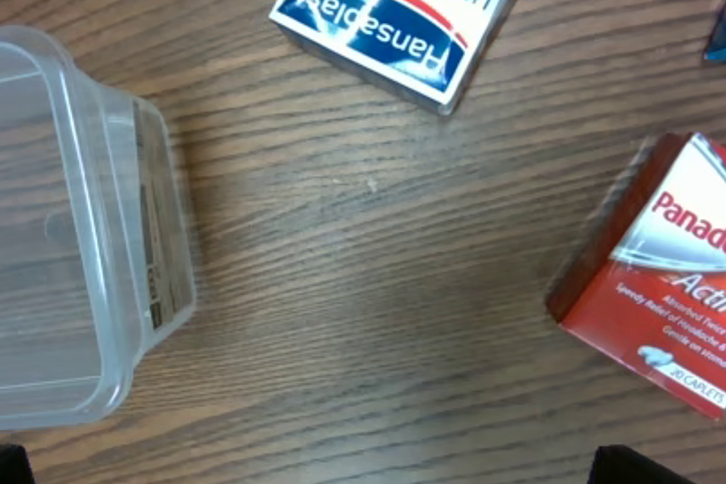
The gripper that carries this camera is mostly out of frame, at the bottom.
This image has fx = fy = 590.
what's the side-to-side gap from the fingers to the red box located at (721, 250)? right by 0.154 meters
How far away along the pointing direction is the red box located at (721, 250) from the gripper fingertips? 0.125 meters
